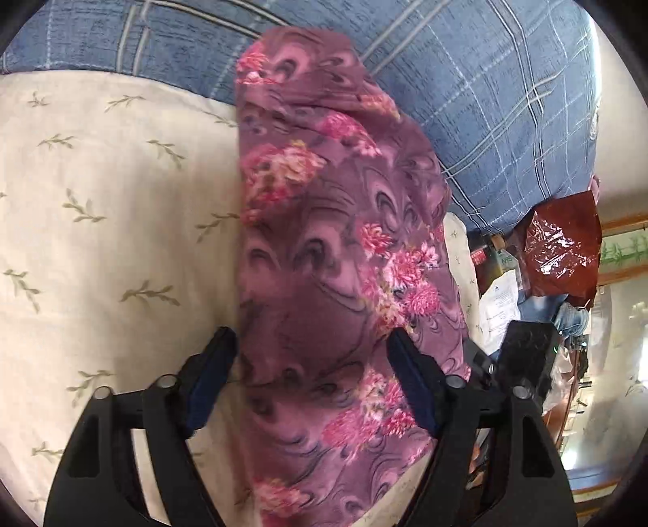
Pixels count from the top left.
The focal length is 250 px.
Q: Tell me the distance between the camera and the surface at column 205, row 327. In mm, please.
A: 127 mm
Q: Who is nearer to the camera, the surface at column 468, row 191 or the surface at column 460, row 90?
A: the surface at column 460, row 90
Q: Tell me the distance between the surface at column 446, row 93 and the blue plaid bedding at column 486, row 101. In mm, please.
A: 58 mm
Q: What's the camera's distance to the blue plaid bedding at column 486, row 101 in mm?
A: 166 mm
